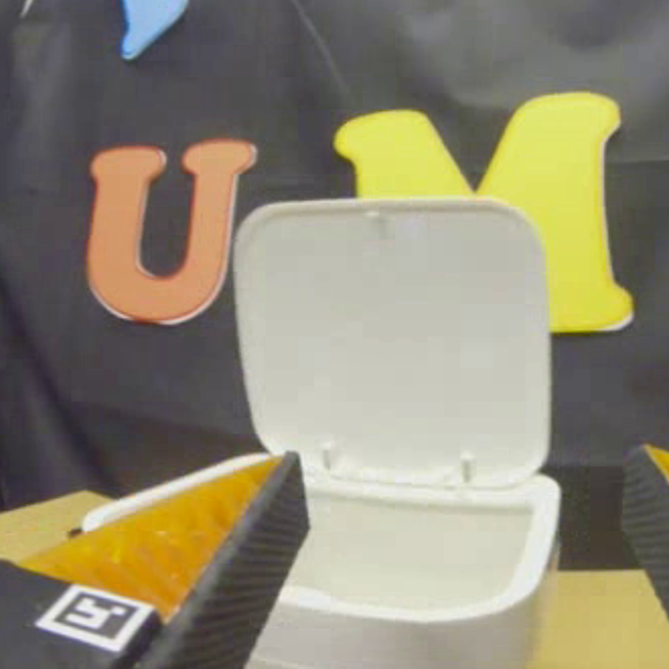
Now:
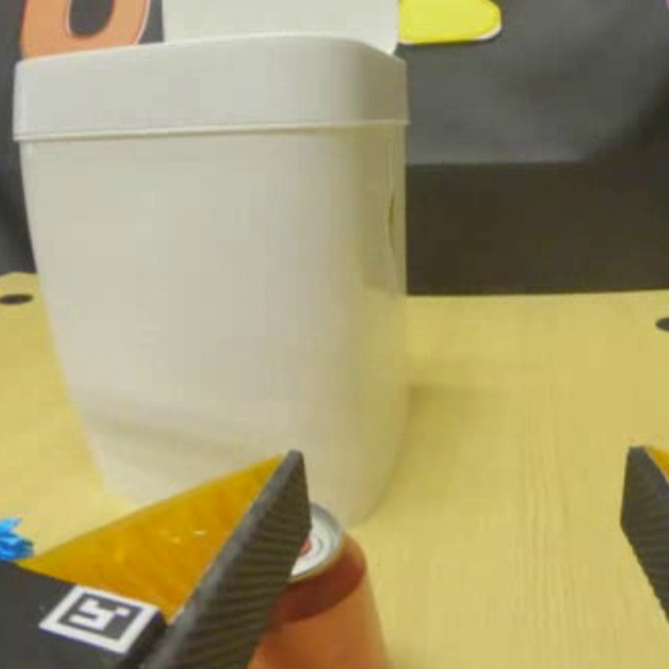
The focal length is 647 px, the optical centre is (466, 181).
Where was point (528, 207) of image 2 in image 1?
hidden
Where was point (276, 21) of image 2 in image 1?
[393, 417]
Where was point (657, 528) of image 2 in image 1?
on the gripper
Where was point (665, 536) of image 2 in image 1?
on the gripper
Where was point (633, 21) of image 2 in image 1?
out of view
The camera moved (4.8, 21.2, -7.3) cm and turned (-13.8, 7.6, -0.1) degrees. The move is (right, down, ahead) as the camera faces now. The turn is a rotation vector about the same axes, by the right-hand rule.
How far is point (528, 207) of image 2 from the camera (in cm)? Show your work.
In image 1: hidden, so can't triangulate
Estimated depth: about 78.6 cm
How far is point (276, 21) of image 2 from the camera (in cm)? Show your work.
In image 1: (393, 417)
Lens distortion: too large to triangulate
Estimated depth: about 47.0 cm
